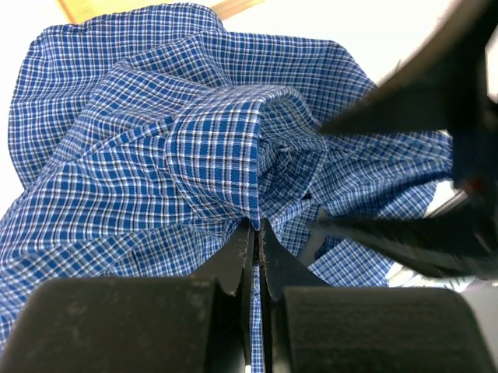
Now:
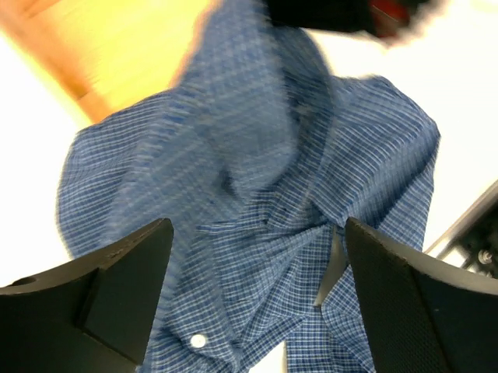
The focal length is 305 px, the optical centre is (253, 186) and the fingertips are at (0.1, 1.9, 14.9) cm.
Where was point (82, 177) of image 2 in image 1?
[45, 95]
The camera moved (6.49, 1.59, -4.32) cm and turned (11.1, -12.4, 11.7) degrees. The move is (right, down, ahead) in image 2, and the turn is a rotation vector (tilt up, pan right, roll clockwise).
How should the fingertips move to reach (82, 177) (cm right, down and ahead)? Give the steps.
Same point in image 1: (45, 95)
Lens distortion: small
Without the rotation = (45, 95) rotated by (-11.1, 12.4, -11.7) degrees = (128, 194)
Disparity in x = 128 - 82 = 46 px
Pixels from centre = 128 - 253 = -125 px
Depth = (focal length * move right - pixels from centre * move ahead) / disparity = (305 * 6.49 - (-125) * (-4.32)) / 46 = (1979.45 - 540) / 46 = 1439.45 / 46 = 31.3 cm
Right of the camera: about -17.7 cm
Down from the camera: about -1.0 cm
Offset = (right, down, depth) - fingertips = (-17.7, -1.0, 31.3) - (0.1, 1.9, 14.9) = (-17.8, -2.9, 16.4) cm
Would the fingertips close on that exact spot? no
